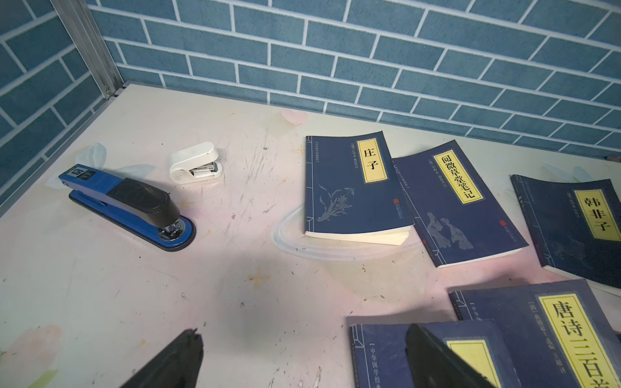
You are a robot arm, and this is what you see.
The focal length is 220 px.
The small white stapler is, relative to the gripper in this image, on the left.
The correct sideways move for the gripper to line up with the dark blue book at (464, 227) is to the right.
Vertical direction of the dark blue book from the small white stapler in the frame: down
